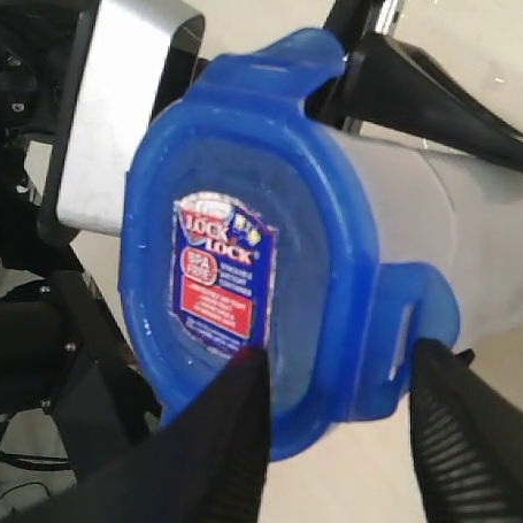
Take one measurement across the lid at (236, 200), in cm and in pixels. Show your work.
Real span ≈ 9.0 cm
Opposite edges: (211, 62), (283, 456)
Apparent span = √((283 − 211)² + (456 − 62)²) = 401 px
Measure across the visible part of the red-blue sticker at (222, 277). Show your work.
Real span ≈ 3.8 cm
Opposite edges: (218, 352), (227, 195)
Apparent span = √((227 − 218)² + (352 − 195)²) = 157 px
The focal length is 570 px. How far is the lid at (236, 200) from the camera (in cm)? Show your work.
Depth = focal length × real span ÷ apparent span = 570 × 9.0 ÷ 401 = 12.8 cm
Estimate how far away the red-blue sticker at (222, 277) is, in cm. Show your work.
Depth = focal length × real span ÷ apparent span = 570 × 3.8 ÷ 157 = 13.8 cm
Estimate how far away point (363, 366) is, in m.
0.107
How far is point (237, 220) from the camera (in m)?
0.124
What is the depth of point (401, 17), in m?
0.320
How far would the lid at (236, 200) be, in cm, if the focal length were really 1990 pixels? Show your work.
Depth = focal length × real span ÷ apparent span = 1990 × 9.0 ÷ 401 = 44.7 cm
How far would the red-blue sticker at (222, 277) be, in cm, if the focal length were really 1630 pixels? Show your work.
Depth = focal length × real span ÷ apparent span = 1630 × 3.8 ÷ 157 = 39.5 cm
